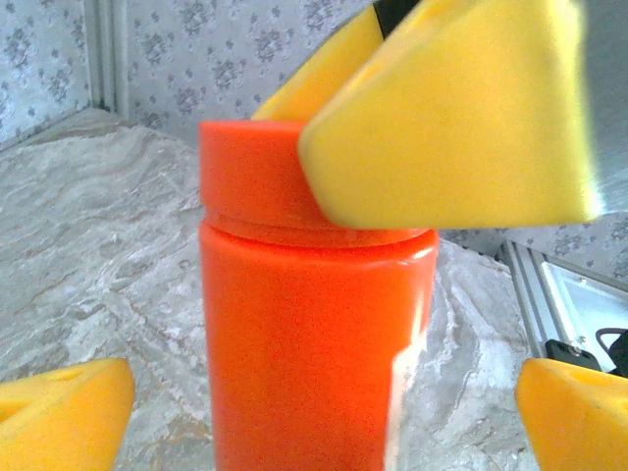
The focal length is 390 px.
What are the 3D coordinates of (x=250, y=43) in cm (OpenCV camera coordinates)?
(-10.1, -28.5, 56.7)

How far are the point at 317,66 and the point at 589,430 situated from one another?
107 mm

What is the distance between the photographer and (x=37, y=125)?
1.762ft

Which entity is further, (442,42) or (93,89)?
(93,89)

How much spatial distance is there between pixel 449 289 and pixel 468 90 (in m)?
0.524

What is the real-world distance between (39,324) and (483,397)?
44.1 centimetres

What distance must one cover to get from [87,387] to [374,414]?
5.9cm

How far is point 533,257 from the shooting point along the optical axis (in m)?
0.663

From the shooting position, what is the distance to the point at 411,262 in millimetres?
64

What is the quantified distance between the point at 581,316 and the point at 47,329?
689 mm

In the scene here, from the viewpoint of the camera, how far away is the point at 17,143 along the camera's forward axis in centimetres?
49.3

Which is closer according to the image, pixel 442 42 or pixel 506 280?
pixel 442 42

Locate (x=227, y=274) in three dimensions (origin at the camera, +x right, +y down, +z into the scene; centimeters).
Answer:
(-1.6, 0.7, 6.8)

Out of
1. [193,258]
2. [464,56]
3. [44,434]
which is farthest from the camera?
[193,258]

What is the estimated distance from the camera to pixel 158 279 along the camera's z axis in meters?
0.403

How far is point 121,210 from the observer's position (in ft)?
1.502

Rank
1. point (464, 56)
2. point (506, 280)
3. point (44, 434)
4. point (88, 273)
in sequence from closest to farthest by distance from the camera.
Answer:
point (464, 56) → point (44, 434) → point (88, 273) → point (506, 280)

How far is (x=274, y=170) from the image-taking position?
0.060 metres

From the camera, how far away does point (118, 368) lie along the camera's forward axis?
91 mm

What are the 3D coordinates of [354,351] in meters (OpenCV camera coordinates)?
(0.006, 0.020, 0.068)

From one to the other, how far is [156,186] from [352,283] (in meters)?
0.501

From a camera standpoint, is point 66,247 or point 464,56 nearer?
point 464,56

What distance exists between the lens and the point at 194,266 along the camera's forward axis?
1.408ft
